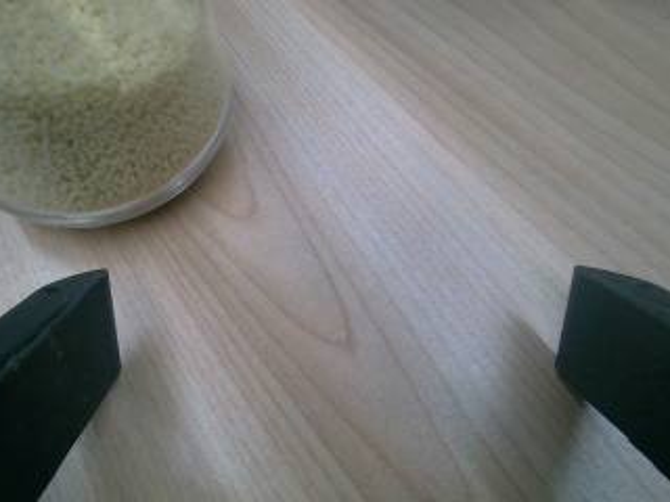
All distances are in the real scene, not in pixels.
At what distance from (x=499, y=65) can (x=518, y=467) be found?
0.14m

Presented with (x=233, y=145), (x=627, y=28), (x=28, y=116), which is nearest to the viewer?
(x=28, y=116)

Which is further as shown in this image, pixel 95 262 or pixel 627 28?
pixel 627 28

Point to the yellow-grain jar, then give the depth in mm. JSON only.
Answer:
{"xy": [70, 103], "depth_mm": 91}

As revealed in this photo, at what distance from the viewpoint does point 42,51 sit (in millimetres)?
86

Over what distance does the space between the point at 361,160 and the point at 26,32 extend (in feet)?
0.31

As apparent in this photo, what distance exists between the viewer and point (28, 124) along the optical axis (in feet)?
0.30

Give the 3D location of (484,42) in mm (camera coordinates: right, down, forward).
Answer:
(56, -79, 178)

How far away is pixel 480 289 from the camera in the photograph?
12.7 cm

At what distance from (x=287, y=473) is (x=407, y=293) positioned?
5.4 cm

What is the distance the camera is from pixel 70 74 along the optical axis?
8.9 cm

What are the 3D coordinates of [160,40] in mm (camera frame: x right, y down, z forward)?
(-39, -47, 99)

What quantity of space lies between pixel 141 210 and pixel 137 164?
1.6 centimetres

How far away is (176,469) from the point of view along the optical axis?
0.10m

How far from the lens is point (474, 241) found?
0.13 m

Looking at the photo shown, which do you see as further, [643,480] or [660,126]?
[660,126]

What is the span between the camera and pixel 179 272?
12.2cm

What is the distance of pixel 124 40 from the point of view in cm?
9.4
